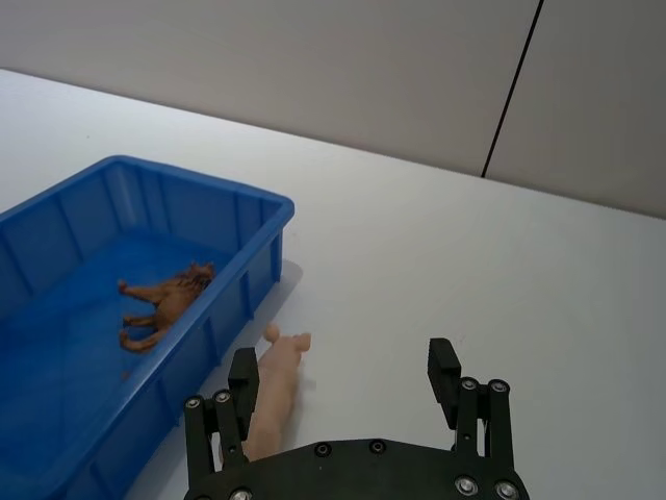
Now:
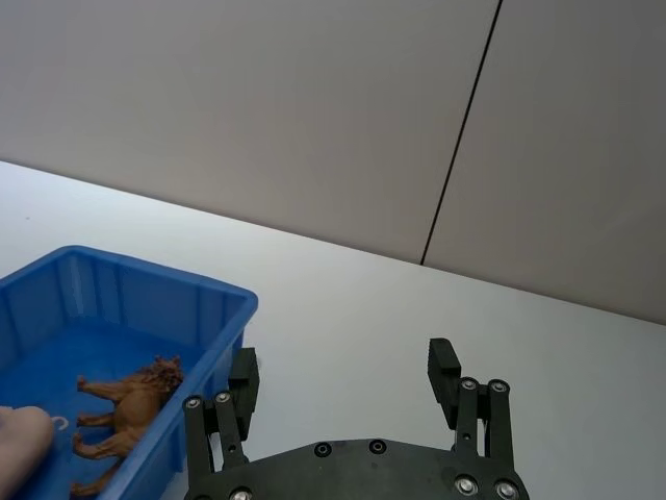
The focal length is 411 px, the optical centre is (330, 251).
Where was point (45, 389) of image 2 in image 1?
[101, 288]
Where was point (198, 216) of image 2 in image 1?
[247, 130]
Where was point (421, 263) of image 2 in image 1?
[482, 174]
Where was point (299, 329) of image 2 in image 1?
[342, 241]
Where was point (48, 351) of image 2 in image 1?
[104, 256]
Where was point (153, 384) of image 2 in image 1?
[189, 288]
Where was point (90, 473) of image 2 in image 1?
[138, 362]
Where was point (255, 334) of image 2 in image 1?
[297, 245]
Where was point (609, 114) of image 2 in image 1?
out of view
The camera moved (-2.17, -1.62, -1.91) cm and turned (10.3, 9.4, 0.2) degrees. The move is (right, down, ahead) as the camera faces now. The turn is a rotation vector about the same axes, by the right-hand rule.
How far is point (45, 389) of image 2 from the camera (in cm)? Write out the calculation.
Same point in image 1: (101, 288)
Lens distortion: small
Corrected for the turn = (101, 288) rotated by (-10.3, -9.4, -0.2) degrees = (-8, 375)
Shift in x = -8 - 45 = -53 px
Pixels from centre = -8 - 330 = -338 px
Depth = (focal length × move right - pixels from centre × move ahead) / shift = (411 × (-2.17) - (-338) × (-1.91)) / (-53) = (-891.87 - 645.58) / (-53) = -1537.45 / (-53) = 29.0 cm
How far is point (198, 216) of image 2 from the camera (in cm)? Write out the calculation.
Same point in image 1: (247, 130)
Lens distortion: small
Corrected for the turn = (247, 130) rotated by (-10.3, -9.4, -0.2) degrees = (178, 204)
Shift in x = 178 - 198 = -20 px
Pixels from centre = 178 - 330 = -152 px
Depth = (focal length × move right - pixels from centre × move ahead) / shift = (411 × (-2.17) - (-152) × (-1.91)) / (-20) = (-891.87 - 290.32) / (-20) = -1182.19 / (-20) = 59.1 cm
